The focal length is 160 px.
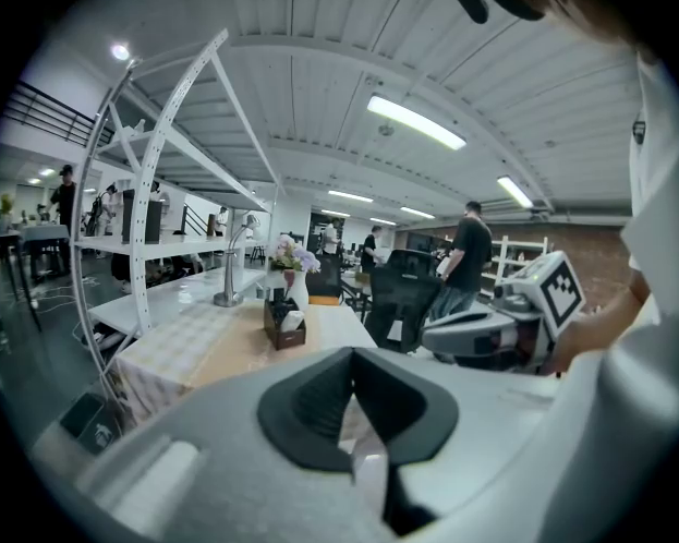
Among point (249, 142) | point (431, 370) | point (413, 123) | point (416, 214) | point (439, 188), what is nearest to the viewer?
point (431, 370)

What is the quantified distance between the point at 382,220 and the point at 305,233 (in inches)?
101.66

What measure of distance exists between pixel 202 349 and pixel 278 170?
176.83 inches

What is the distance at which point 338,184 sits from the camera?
4328 millimetres

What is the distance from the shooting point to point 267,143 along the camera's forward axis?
2338mm

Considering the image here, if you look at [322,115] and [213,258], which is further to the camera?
[213,258]

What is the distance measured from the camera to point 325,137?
2.290 meters

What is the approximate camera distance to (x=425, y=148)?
2.057m

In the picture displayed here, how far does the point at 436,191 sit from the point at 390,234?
2.169 meters

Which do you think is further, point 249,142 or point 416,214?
point 416,214

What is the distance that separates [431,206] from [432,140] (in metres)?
2.956

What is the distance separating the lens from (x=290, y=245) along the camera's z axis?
0.728 m

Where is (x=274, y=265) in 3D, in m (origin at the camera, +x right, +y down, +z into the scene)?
(-2.034, -0.182, 4.927)

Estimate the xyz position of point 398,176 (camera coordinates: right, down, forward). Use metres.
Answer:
(1.164, -1.906, 2.875)

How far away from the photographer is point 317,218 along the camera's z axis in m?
5.241

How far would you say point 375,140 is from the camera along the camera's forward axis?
2.147 metres

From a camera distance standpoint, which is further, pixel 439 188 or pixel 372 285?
pixel 439 188

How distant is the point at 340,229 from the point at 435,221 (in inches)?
122.71

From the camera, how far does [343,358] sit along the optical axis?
0.097 metres

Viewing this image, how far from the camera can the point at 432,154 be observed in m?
2.143

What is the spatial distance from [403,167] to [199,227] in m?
5.309

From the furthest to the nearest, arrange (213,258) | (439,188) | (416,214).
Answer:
(416,214) → (213,258) → (439,188)

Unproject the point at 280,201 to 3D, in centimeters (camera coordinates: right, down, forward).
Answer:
(-200.4, -237.2, 514.1)
